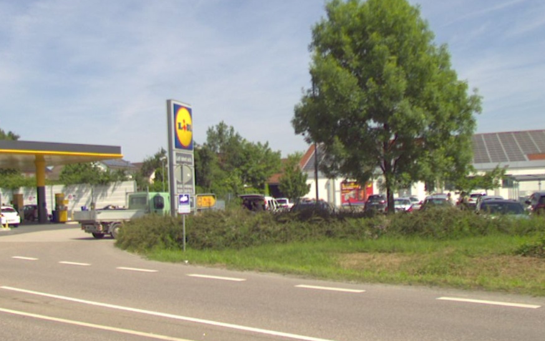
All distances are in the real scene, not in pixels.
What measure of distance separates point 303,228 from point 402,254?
386 cm

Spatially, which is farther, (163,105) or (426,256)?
(163,105)

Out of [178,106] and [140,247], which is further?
[178,106]

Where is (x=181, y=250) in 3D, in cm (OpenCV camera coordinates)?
(-305, 256, 2035)

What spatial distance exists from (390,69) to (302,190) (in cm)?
2180

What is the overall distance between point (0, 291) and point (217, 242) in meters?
9.00

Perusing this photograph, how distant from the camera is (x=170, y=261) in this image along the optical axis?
18.1 metres

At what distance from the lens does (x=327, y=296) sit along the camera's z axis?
35.3 feet

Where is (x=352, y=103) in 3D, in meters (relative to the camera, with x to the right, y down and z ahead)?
(2.28, -1.87, 18.64)

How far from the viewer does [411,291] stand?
37.2ft

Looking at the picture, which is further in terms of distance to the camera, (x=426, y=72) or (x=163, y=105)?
(x=163, y=105)

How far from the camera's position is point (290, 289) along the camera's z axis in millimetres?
11908

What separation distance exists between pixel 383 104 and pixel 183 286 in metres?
8.68

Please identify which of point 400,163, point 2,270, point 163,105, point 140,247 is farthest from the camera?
point 163,105

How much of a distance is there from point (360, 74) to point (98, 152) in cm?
3370

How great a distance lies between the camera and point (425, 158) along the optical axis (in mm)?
20518

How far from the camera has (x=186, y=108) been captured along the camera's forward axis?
28259 millimetres

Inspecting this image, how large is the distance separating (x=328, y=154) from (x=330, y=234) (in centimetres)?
292

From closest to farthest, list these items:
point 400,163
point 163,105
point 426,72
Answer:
point 426,72 < point 400,163 < point 163,105

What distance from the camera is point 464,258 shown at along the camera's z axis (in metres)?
15.2

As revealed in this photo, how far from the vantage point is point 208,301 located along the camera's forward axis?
10129 mm

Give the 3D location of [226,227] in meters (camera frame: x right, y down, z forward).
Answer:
(-1.58, 1.84, 20.73)

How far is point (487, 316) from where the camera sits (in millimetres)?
8626
